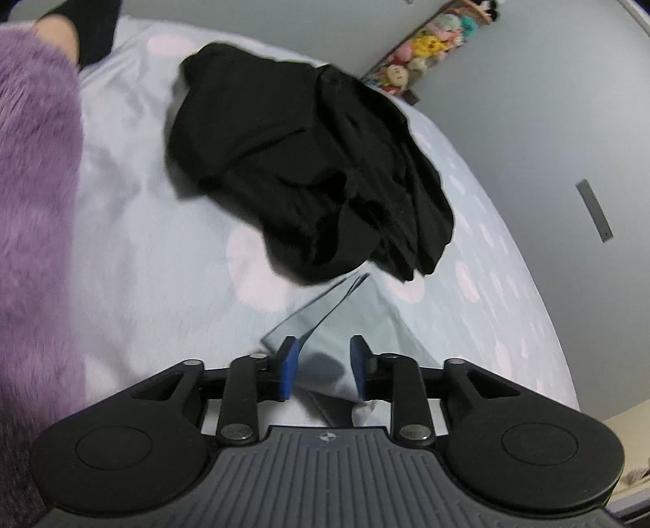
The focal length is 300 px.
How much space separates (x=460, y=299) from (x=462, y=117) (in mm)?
1814

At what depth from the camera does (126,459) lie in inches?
1.70

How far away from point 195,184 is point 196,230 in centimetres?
4.1

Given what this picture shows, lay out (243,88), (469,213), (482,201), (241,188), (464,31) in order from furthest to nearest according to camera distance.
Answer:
(464,31)
(482,201)
(469,213)
(243,88)
(241,188)

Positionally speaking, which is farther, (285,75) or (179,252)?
(285,75)

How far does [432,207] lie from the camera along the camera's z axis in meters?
0.448

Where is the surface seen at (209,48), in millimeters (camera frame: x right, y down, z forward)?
(-122, -232, 234)

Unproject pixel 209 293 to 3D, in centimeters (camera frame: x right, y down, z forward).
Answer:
(-7.2, 1.3, 17.6)

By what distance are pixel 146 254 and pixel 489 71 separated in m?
2.192

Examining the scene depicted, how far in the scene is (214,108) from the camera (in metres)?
0.205

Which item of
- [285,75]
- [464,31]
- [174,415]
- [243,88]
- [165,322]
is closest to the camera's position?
[174,415]

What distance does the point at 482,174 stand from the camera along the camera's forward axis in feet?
5.693

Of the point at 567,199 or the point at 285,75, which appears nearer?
the point at 285,75

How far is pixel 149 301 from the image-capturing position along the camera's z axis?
0.148 m

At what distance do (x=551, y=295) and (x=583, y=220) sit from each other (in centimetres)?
56.8

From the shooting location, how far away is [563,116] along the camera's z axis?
1284mm

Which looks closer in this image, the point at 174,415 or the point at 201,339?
the point at 174,415

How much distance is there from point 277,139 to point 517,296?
2.381ft

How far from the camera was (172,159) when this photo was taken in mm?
197

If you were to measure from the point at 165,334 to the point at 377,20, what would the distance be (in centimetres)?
192.5

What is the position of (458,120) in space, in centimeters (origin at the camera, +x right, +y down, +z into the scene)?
(88.1, -100.5, 171.0)

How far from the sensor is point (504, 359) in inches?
17.56

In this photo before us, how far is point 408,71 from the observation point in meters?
1.670
